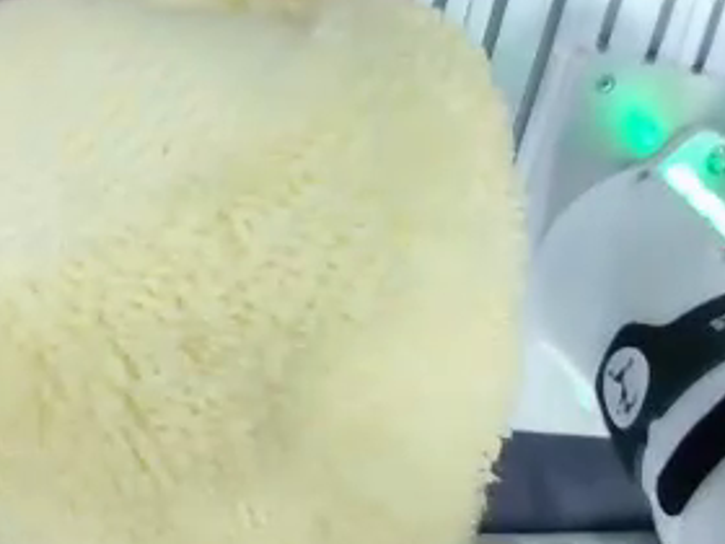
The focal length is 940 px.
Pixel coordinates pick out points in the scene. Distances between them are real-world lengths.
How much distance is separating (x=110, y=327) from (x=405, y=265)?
30mm

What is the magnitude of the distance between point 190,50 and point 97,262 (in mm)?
26

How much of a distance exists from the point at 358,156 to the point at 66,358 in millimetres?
35

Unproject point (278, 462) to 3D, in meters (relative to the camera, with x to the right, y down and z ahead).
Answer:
(-0.008, 0.019, 0.093)

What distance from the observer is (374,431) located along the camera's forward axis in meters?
0.096

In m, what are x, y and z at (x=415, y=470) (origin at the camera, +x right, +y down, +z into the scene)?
(0.006, 0.021, 0.098)

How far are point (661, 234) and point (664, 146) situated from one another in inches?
2.21

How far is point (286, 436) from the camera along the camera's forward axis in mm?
92

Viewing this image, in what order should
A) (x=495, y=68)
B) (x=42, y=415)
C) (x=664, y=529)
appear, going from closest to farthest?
(x=42, y=415) < (x=664, y=529) < (x=495, y=68)

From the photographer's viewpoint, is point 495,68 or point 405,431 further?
point 495,68

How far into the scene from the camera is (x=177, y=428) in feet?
0.293

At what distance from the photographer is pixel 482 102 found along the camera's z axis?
105 millimetres

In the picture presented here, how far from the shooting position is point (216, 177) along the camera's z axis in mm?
90

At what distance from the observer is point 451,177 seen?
99 millimetres

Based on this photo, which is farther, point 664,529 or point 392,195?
point 664,529

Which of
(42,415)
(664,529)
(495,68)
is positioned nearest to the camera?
(42,415)

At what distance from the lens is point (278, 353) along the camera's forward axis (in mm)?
91

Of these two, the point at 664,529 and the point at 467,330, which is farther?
the point at 664,529

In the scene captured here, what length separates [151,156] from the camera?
0.294ft

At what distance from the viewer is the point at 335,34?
10.1 cm

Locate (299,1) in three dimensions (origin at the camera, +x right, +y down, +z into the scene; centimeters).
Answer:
(-0.7, -3.2, 10.7)

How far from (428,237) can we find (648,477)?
1.119 feet

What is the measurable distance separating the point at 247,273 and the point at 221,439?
0.017 m
